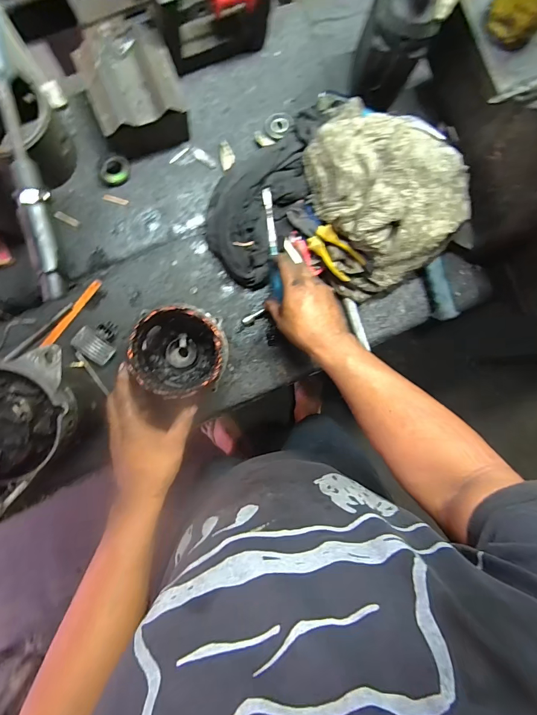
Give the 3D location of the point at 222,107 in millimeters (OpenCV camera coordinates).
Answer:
(-75, -407, 593)

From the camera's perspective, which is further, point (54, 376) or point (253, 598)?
point (54, 376)

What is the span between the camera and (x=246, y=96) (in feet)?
1.964

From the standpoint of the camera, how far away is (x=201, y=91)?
59.2cm

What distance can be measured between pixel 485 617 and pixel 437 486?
0.198 meters

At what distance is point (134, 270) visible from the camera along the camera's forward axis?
1.921 ft

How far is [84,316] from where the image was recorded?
573mm

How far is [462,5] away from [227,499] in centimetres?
70.2

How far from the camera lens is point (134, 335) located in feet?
1.525

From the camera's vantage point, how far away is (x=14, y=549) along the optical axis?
4.399ft

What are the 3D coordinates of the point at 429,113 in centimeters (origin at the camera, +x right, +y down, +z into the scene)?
(27.8, -42.1, 63.0)

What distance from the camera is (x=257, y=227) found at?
55.4 centimetres

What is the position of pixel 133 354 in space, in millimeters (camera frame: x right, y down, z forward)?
(-173, -3, 468)

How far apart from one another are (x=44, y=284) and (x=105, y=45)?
373mm

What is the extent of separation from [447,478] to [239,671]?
0.846 feet

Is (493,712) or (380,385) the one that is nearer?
(493,712)

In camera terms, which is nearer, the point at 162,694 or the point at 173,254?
the point at 162,694

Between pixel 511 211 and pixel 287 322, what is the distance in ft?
1.178

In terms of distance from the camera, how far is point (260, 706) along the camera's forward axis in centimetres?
18.8

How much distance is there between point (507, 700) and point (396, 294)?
1.836ft

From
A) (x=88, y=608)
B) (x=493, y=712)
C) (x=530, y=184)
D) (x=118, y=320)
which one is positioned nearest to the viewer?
(x=493, y=712)

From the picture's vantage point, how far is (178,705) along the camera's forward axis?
0.676ft

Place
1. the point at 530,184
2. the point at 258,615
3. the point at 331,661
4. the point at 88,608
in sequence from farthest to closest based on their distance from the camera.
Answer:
1. the point at 530,184
2. the point at 88,608
3. the point at 258,615
4. the point at 331,661
